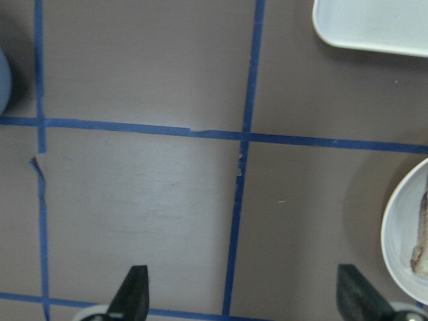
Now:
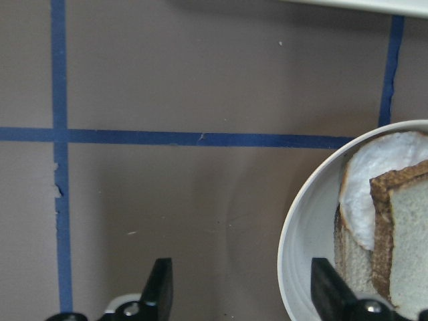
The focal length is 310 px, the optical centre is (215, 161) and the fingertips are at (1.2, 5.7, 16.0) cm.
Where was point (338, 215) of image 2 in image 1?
[424, 200]
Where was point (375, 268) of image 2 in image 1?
out of view
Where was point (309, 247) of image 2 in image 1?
[400, 221]
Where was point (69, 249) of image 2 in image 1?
[240, 209]
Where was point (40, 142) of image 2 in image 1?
[233, 140]
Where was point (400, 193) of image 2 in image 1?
out of view
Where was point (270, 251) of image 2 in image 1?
[372, 221]
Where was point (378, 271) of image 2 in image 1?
out of view
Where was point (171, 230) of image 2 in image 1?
[307, 202]
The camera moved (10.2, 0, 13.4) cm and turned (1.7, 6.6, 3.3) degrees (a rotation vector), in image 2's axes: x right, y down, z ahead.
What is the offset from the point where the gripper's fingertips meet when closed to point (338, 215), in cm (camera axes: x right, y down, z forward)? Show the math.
Same point in image 1: (424, 200)
Lens distortion: small
Without the rotation = (424, 200) rotated by (-1.7, -6.6, -3.3) degrees = (378, 196)
Parallax in x = 378 − 338 = 40 px
Pixels from centre = 378 − 215 = 163 px
Depth = (focal length × move right − pixels from centre × move ahead) / parallax = (310 × 10.2 − 163 × 13.4) / 40 = (3162 − 2184.2) / 40 = 977.8 / 40 = 24.4 cm
Right of the camera = (x − centre x) × depth / focal length = (338 − 215) × 24.4 / 310 = 9.7 cm
Down from the camera = (y − centre y) × depth / focal length = (215 − 161) × 24.4 / 310 = 4.3 cm
From the fingertips = (right, down, depth) − fingertips = (9.7, 4.3, 24.4) − (1.2, 5.7, 16.0) = (8.5, -1.4, 8.4) cm
If I closed now, would that point be between the fingertips? no
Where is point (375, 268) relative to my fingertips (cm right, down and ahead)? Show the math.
Same point in image 1: out of view, so can't triangulate
Depth ≈ 22.0 cm
Right of the camera = (x − centre x) × depth / focal length = (375 − 215) × 22.0 / 310 = 11.4 cm
Down from the camera = (y − centre y) × depth / focal length = (268 − 161) × 22.0 / 310 = 7.6 cm
From the fingertips = (right, down, depth) − fingertips = (11.4, 7.6, 22.0) − (1.2, 5.7, 16.0) = (10.2, 1.9, 6.0) cm
If I closed now, would that point be between the fingertips? no
